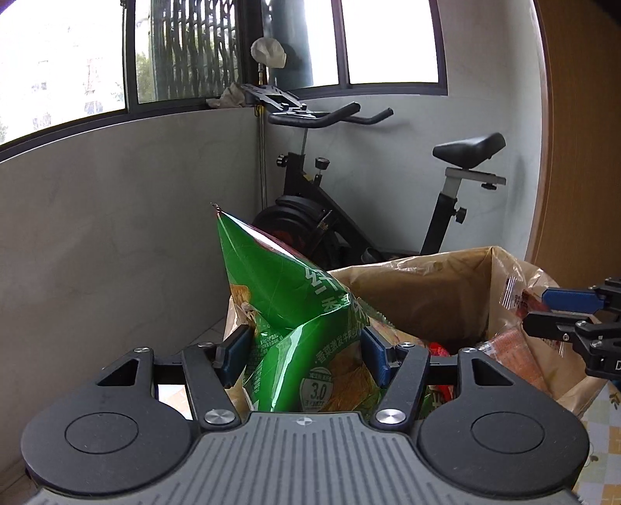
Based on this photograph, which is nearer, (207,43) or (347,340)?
(347,340)

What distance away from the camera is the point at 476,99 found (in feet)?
2.715

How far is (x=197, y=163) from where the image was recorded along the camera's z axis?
1078mm

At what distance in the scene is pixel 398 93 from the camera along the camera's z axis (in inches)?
40.44

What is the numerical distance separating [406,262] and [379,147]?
0.993m

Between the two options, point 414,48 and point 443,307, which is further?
point 414,48

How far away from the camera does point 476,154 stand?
0.659 meters

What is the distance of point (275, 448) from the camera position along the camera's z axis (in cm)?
5.1

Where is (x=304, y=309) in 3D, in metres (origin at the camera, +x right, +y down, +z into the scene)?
(-0.001, 0.019, 0.124)

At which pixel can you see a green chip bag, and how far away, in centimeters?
(287, 295), 12.5 centimeters

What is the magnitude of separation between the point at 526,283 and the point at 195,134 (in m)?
1.170

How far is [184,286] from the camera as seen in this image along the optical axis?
1.139 m

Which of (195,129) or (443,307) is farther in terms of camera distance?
(195,129)

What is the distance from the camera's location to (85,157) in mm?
673

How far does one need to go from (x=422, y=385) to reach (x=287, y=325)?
65mm

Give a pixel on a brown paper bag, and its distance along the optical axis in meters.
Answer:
(427, 288), 0.276 meters

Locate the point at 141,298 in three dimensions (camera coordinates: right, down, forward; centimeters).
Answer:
(-61.5, 13.1, 96.3)

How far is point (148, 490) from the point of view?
0.114ft

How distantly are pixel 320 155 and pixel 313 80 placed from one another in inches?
16.82
